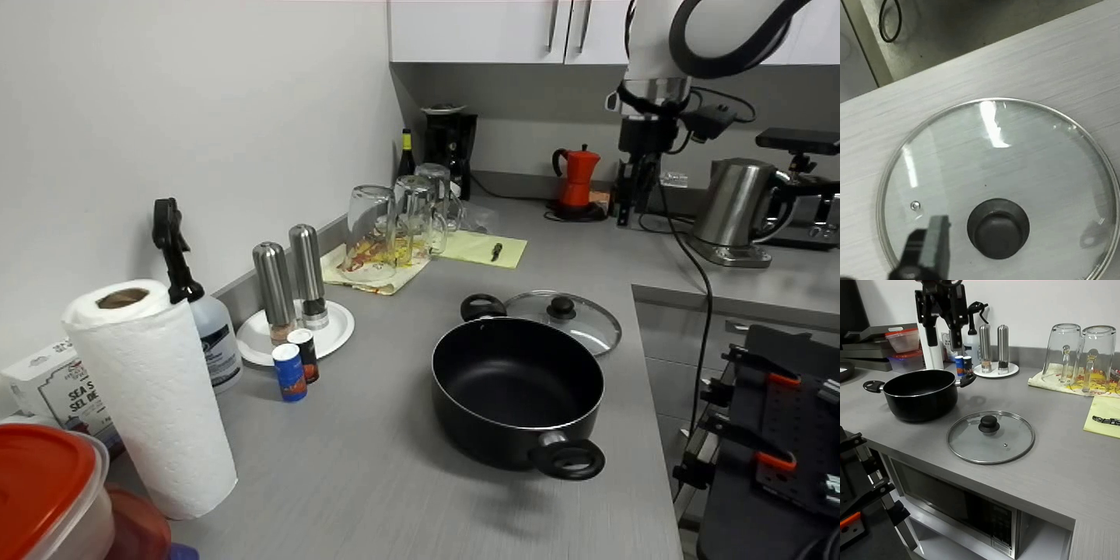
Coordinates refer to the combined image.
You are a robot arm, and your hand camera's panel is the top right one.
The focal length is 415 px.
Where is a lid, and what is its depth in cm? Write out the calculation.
Location: (1010, 159)
Edges: (892, 156), (1117, 243)
Span in the image = sqrt((1117 - 892)^2 + (243 - 156)^2) = 241 px
Real span: about 25.3 cm
Distance from the camera = focal length * real span / span in the image = 415 * 25.3 / 241 = 43.6 cm
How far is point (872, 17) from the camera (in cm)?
133.0
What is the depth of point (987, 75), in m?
0.402
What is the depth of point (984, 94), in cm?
40.7
